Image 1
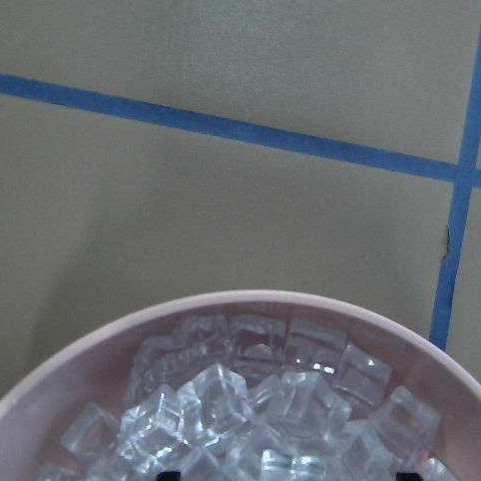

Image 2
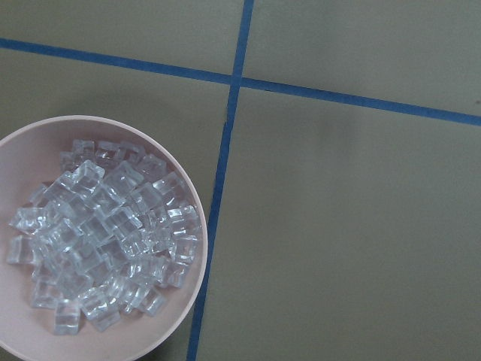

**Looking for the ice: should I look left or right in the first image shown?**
right

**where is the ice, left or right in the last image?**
left

